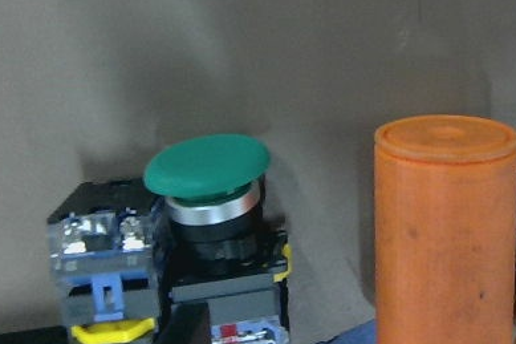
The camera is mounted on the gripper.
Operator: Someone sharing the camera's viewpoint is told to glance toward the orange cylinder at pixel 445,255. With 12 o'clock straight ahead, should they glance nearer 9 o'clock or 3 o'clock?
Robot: 3 o'clock
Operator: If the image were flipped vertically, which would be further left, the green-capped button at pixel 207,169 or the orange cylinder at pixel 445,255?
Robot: the green-capped button
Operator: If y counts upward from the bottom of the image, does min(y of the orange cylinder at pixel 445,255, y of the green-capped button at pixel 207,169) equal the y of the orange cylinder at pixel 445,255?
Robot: yes
